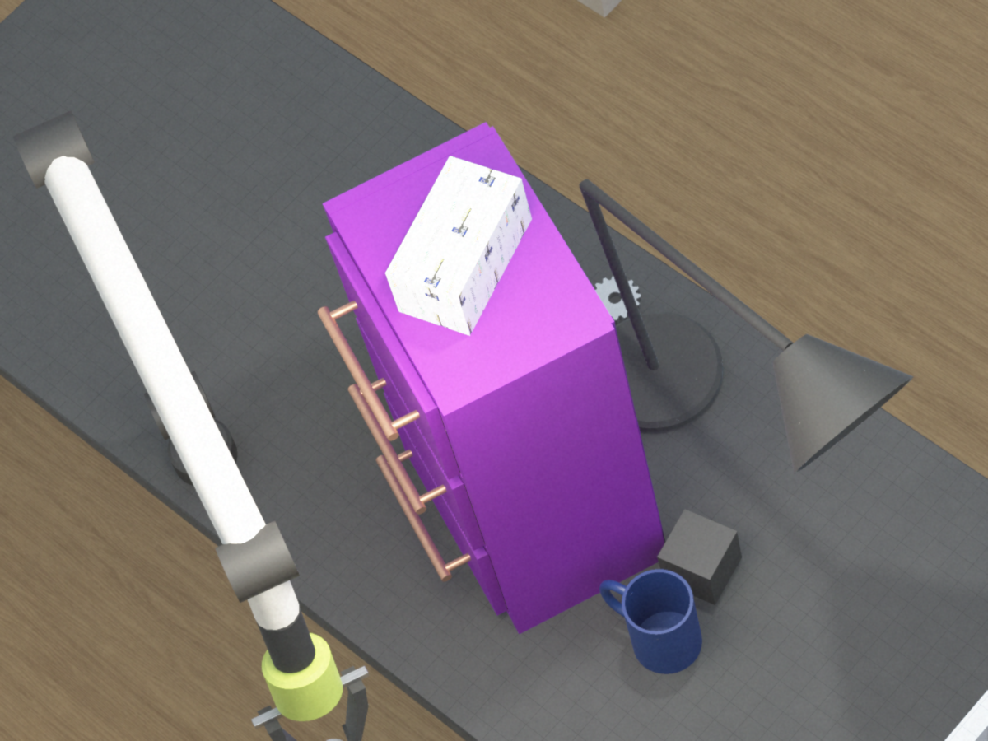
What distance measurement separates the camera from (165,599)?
163.72 inches

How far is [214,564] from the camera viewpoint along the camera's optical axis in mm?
4174

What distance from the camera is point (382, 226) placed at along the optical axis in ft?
9.149

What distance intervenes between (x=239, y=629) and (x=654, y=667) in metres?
1.214

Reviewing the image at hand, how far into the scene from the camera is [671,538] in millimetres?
3030

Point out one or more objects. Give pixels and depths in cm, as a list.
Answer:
- mug (658, 619): 304.9 cm
- block (701, 555): 301.6 cm

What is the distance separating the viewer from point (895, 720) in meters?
2.962

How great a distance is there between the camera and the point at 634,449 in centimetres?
288.2

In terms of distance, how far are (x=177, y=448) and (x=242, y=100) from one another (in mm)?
863

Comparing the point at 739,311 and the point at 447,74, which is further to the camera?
the point at 447,74

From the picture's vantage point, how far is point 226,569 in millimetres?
2625

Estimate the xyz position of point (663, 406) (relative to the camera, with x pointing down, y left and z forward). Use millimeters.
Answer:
(37, -174, 3153)

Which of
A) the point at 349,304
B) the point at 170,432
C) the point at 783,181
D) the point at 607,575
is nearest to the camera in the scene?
the point at 170,432

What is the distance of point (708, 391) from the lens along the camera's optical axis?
3.153 meters

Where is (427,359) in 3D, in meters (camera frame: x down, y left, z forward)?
(-0.010, 0.059, 2.711)

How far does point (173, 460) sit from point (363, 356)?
0.765ft

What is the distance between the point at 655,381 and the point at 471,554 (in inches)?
12.12
